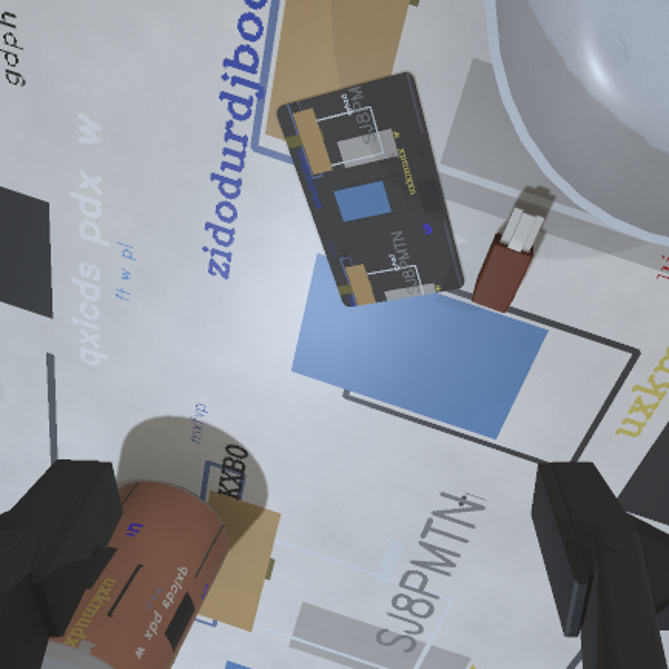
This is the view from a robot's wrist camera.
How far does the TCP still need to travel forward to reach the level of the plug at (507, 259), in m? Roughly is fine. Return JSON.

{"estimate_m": 0.15}

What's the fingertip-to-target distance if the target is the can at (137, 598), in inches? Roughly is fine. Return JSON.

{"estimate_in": 10}

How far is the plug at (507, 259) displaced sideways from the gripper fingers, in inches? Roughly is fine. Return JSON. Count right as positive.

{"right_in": 2}

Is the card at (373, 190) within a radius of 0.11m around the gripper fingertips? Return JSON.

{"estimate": false}

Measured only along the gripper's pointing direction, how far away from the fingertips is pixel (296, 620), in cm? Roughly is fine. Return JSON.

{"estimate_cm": 20}

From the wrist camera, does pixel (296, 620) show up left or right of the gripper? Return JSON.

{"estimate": "left"}

